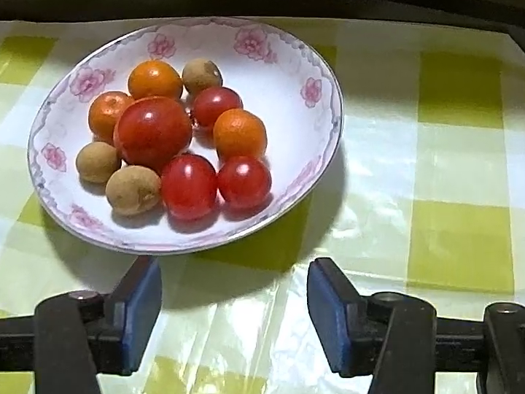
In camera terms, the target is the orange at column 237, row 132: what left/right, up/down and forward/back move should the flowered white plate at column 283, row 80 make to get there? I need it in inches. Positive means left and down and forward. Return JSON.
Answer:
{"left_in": 1.1, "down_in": 1.3, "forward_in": -2.0}
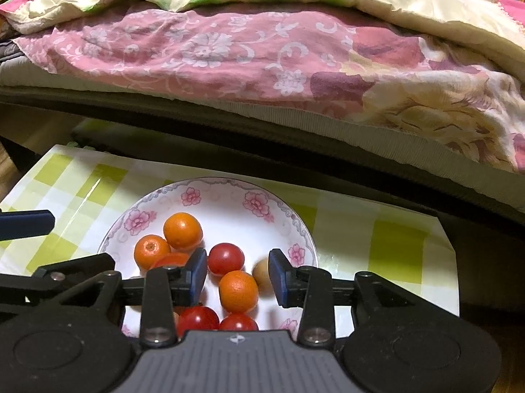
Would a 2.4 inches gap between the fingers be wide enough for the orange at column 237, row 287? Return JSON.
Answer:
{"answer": true}
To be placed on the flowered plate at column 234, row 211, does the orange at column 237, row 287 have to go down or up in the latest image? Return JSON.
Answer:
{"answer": "up"}
